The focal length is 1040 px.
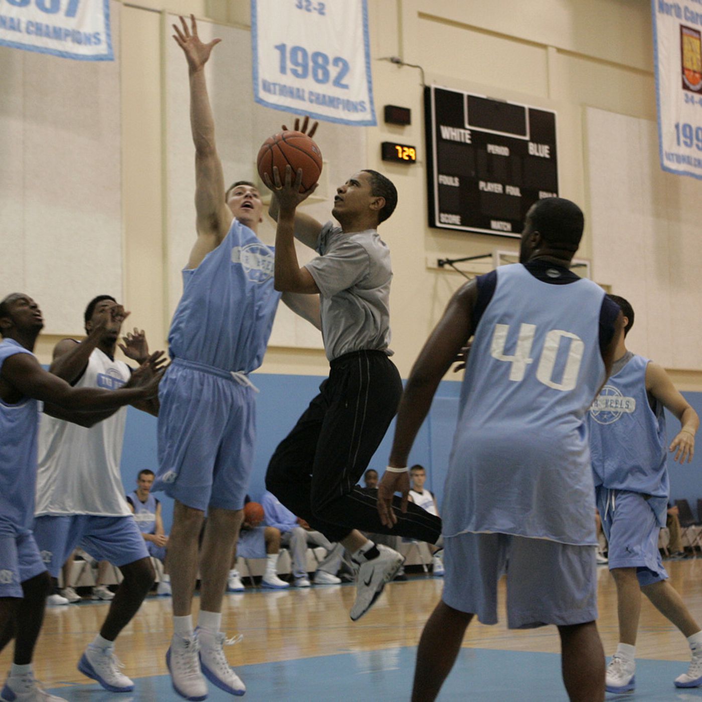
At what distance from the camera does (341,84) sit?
12.4 m

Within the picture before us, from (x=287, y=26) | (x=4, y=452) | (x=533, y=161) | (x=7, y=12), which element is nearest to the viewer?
(x=4, y=452)

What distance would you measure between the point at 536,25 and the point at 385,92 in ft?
11.2

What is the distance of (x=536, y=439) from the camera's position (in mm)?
3084

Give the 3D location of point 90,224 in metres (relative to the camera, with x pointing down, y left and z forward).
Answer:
(-1.48, 3.05, 12.16)

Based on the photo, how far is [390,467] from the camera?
10.9 ft

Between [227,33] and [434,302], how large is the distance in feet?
15.2

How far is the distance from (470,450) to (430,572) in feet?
35.8

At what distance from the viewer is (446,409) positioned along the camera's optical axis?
48.0ft

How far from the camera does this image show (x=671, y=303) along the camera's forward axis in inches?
681

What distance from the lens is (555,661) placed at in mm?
5609

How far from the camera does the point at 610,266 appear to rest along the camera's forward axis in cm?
1650

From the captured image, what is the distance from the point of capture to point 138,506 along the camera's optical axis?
1141cm

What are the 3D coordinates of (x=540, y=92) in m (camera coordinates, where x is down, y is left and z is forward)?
(-4.06, -2.98, 16.34)

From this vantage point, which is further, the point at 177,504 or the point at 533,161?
the point at 533,161

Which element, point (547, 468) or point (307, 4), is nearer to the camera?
point (547, 468)

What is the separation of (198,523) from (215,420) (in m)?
0.45

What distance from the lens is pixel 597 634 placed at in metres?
3.14

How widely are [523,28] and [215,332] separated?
13180 mm

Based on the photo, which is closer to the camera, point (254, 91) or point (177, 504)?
point (177, 504)

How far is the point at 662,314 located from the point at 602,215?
1.99m

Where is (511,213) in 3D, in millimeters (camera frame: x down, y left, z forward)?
(-1984, -2326, 15039)

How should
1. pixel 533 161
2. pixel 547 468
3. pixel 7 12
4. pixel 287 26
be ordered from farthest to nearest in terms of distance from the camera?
pixel 533 161, pixel 287 26, pixel 7 12, pixel 547 468
